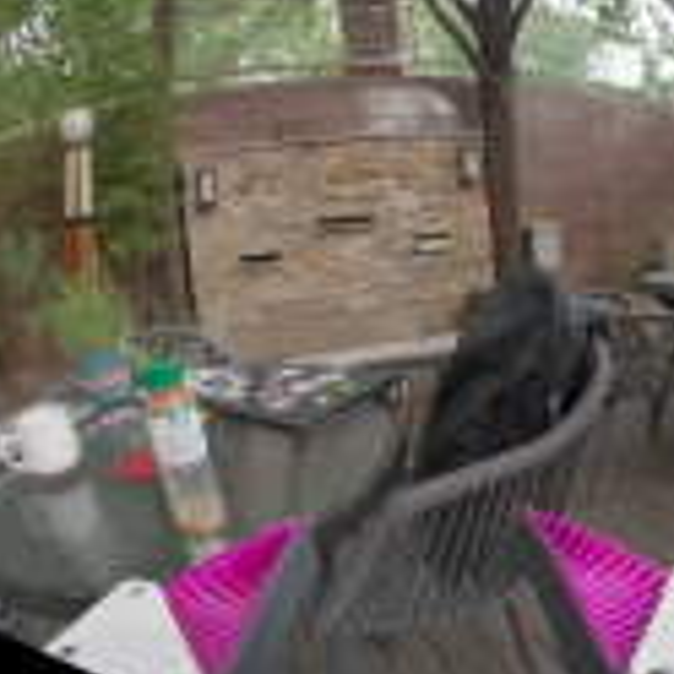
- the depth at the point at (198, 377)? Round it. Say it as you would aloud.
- One hundred one centimetres.
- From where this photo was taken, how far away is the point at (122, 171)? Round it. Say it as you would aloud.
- Two hundred eighty-six centimetres.
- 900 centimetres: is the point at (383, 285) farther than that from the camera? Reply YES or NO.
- NO.
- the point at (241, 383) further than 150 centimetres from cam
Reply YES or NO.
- NO.
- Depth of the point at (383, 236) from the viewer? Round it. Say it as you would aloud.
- Three hundred ninety-four centimetres.
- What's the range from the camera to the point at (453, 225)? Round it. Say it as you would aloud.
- Four hundred seven centimetres.
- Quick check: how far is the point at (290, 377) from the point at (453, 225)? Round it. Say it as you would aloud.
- Three hundred fifty-six centimetres.
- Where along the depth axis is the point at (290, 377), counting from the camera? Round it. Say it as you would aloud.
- Eighty-six centimetres.
